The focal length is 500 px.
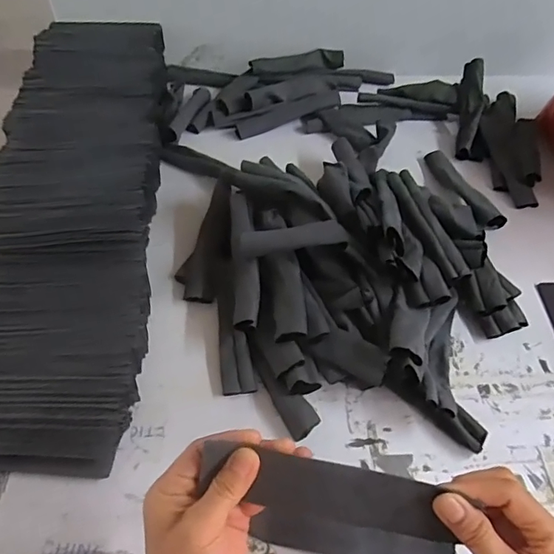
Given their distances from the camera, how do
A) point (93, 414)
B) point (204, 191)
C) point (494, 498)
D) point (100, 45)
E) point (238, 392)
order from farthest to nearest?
point (100, 45) → point (204, 191) → point (238, 392) → point (93, 414) → point (494, 498)

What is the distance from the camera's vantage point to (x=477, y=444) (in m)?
0.500

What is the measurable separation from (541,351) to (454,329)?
0.337 ft

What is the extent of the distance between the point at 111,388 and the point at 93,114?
1.297 feet

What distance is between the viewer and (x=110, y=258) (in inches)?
22.52

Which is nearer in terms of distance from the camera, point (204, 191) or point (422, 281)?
point (422, 281)

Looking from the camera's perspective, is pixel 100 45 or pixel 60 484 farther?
pixel 100 45

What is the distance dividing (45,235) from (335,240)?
336mm

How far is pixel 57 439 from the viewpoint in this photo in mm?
464

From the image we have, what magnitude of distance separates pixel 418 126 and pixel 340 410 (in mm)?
558

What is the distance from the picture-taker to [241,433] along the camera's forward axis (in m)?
0.338

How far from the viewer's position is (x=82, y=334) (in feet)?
1.729

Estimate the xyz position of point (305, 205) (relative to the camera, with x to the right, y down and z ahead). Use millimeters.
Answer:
(35, -88, 613)

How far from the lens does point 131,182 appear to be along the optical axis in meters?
0.610

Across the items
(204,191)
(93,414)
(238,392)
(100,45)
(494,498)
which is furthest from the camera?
(100,45)

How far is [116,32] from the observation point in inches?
33.58

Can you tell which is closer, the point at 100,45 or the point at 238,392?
the point at 238,392

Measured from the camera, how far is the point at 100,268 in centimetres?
56.9

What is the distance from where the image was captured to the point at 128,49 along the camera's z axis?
82.9 centimetres

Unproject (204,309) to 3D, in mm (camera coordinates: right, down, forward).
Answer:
(-89, 40, 609)

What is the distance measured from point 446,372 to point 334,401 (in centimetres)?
13.0

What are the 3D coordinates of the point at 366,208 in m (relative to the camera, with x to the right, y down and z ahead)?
(0.108, -0.082, 0.597)

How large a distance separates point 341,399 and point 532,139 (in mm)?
553
